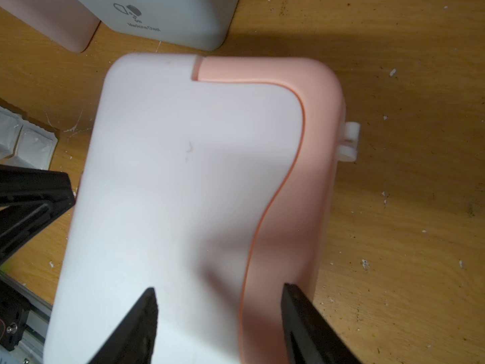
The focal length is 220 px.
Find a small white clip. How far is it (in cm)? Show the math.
Position in the image: (350, 141)
Edges: (346, 161), (351, 122)
Apparent size = sqrt((351 - 346)^2 + (161 - 122)^2) = 39 px
Real size ≈ 1.9 cm
Distance = focal length * real size / apparent size = 220 * 1.9 / 39 = 10.7 cm
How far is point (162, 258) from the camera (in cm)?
12.1
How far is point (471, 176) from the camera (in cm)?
20.2
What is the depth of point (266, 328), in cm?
10.1
